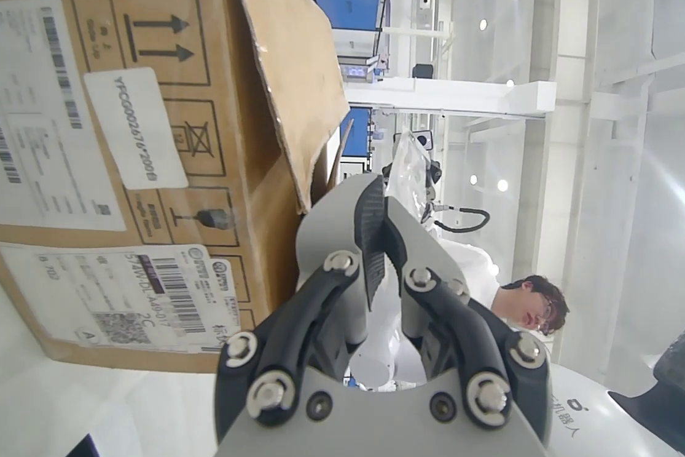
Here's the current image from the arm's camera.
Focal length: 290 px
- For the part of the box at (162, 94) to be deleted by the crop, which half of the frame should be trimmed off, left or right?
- Left.
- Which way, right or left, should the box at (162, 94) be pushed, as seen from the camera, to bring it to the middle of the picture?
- Right.
